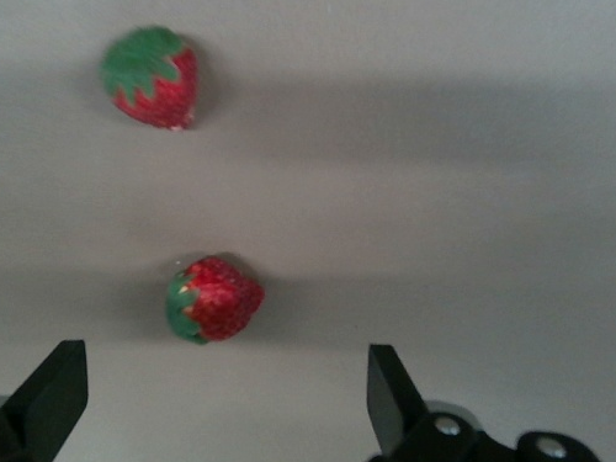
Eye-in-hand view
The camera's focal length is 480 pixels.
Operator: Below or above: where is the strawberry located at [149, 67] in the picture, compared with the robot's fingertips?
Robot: In the picture, the strawberry located at [149, 67] is above the robot's fingertips.
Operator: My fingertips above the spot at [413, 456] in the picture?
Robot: Yes.
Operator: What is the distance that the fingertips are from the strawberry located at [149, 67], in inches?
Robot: About 3.9 inches from the strawberry located at [149, 67].
